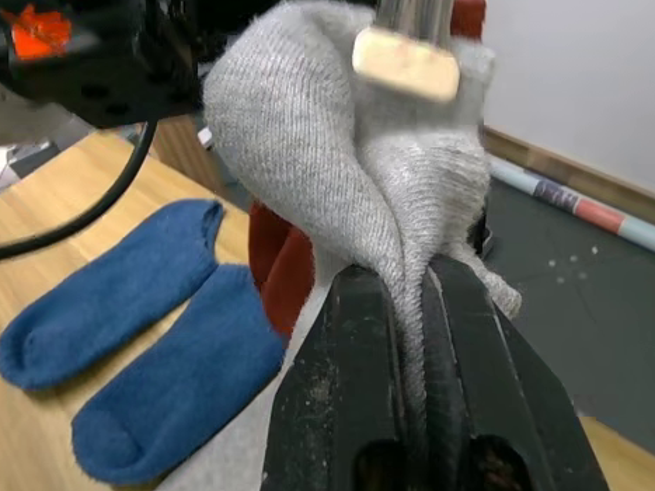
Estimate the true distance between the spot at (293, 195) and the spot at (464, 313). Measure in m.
0.034 m.

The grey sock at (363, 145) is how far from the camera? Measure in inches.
4.0 in.

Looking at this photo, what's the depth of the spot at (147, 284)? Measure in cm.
41.2 cm.

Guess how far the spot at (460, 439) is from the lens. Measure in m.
0.062 m.

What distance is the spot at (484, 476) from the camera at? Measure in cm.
6.1 cm.

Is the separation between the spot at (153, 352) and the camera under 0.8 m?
Yes.

